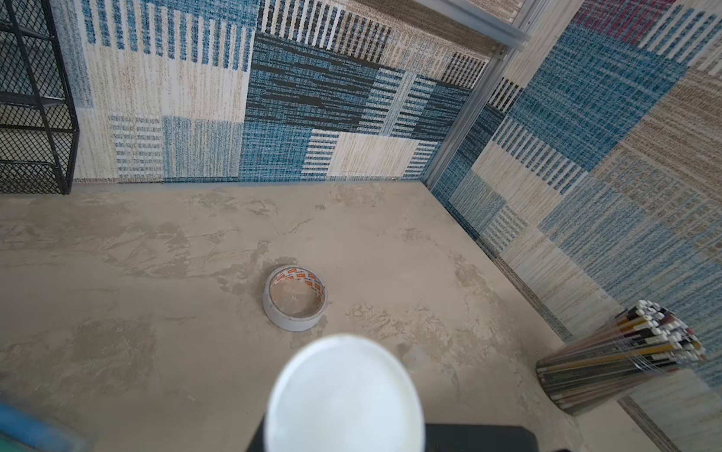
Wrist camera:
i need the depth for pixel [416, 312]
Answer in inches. 20.0 in.
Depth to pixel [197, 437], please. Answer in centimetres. 28.1 cm.
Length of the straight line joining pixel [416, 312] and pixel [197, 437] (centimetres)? 34.5 cm.
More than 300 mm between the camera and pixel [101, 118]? Yep.
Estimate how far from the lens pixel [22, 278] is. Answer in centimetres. 30.4 cm.
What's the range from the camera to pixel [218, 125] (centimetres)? 49.4 cm.
